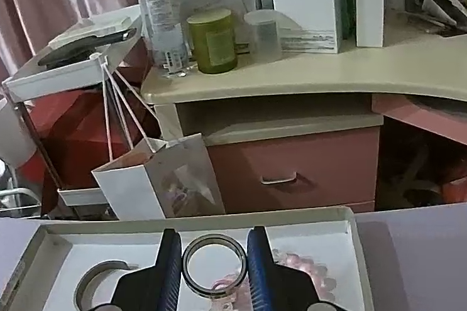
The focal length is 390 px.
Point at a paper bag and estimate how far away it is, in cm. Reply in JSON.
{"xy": [161, 177], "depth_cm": 62.2}
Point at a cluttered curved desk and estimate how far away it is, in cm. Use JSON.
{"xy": [403, 68], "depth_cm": 55.6}
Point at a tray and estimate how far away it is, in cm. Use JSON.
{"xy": [51, 237], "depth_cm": 36.0}
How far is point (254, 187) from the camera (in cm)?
73.0
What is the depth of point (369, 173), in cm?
69.7
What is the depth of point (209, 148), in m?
0.681
